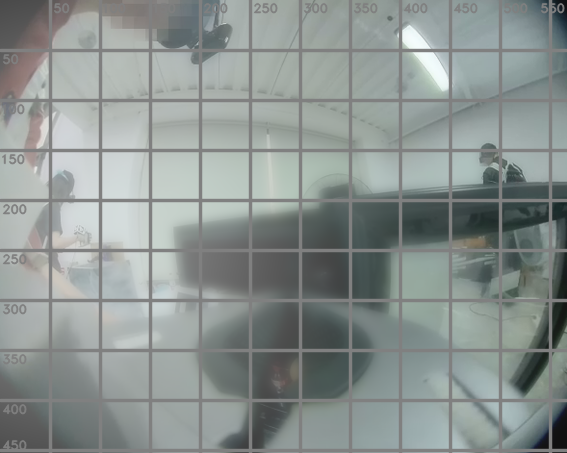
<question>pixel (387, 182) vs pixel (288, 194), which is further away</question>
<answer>pixel (387, 182)</answer>
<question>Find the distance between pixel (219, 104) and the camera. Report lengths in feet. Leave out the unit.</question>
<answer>4.6</answer>
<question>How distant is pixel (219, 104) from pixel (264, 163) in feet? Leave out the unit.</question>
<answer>3.2</answer>
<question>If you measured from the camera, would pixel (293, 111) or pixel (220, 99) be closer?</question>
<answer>pixel (220, 99)</answer>
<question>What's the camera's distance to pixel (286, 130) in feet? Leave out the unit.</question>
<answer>6.3</answer>
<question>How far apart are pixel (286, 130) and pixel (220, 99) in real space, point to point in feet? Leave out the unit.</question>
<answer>3.3</answer>
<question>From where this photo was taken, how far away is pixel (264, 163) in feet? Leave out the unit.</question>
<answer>6.0</answer>
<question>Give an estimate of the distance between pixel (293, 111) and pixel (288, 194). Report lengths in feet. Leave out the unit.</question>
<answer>3.9</answer>
